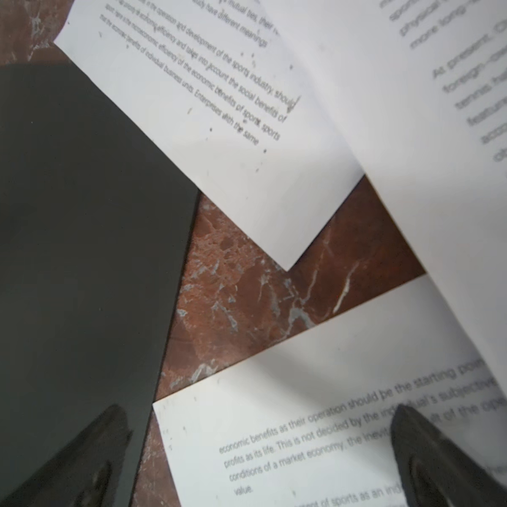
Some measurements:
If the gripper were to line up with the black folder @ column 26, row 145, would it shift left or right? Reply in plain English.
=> The lateral correction needed for the black folder @ column 26, row 145 is to the left.
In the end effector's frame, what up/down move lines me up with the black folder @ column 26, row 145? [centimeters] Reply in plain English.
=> For the arm to point straight at the black folder @ column 26, row 145, its up/down shift in the gripper frame is 6.1 cm up.
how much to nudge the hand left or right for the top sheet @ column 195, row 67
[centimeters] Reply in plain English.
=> The left/right displacement of the top sheet @ column 195, row 67 relative to the tool tip is 2.9 cm left.
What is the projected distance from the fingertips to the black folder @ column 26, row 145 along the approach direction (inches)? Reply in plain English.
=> The axial distance from the jaws to the black folder @ column 26, row 145 is 6.4 in.
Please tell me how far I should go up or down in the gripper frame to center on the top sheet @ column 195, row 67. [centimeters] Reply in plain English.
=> The up/down offset of the top sheet @ column 195, row 67 from the tool axis, in the gripper frame, is 10.2 cm up.
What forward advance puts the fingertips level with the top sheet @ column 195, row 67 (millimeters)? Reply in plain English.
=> Along the tool axis, the top sheet @ column 195, row 67 sits beyond the tool tip by 106 mm.
